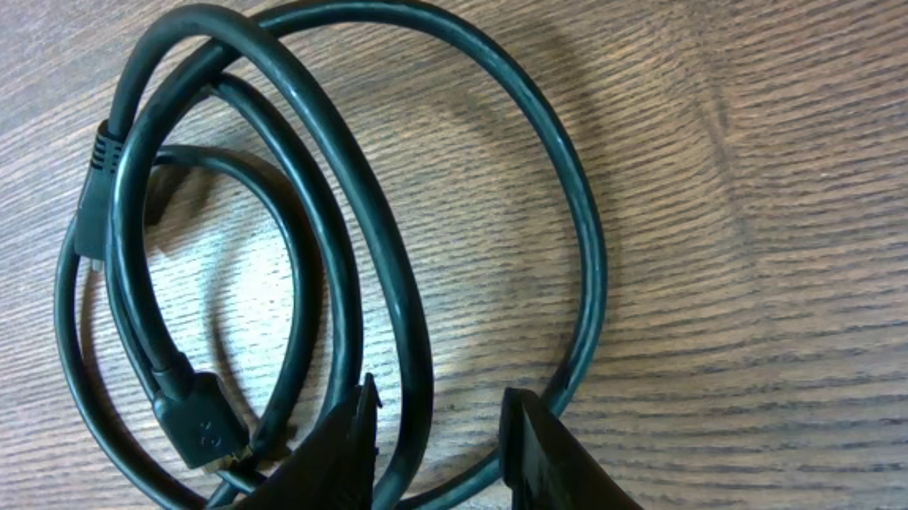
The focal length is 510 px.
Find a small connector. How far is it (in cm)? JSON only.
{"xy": [202, 423], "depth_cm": 12.4}
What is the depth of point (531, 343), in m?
0.117
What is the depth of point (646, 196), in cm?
11.0
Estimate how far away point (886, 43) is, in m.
0.097
